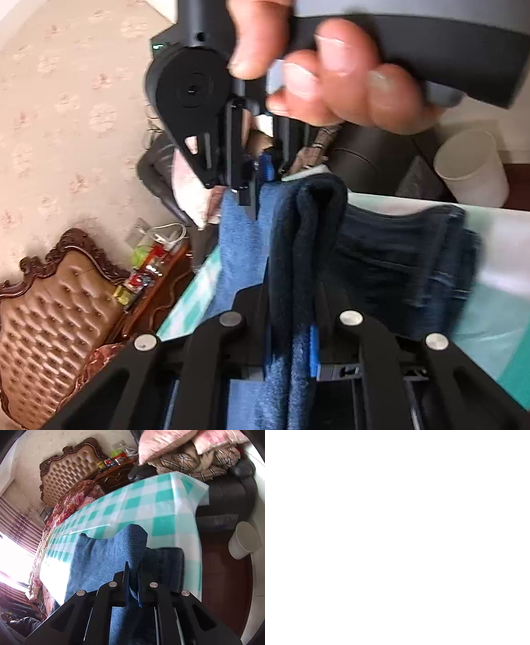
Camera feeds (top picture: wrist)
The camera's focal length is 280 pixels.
Hey, which is nearer the camera, pixel (76, 222) or pixel (207, 4)? pixel (207, 4)
Hey, which is nearer the camera, pixel (136, 100) or pixel (271, 0)? pixel (271, 0)
Hey, which is nearer the camera, pixel (320, 284) or pixel (80, 77)? pixel (320, 284)
